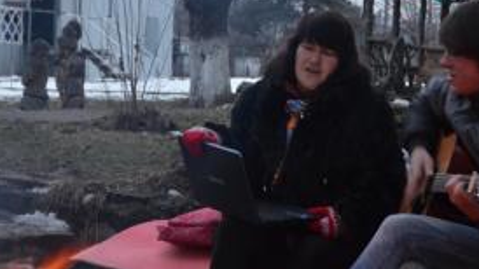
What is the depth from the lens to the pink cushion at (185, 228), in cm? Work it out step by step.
Edges: (157, 228), (217, 227)
Real size parallel to the image plane ≈ 29.1 cm
Apparent size = √((217 - 157)² + (228 - 227)²) = 60 px
Focal length ≈ 1030 px
Depth = focal length · real size / apparent size = 1030 · 29.1 / 60 = 499.6 cm
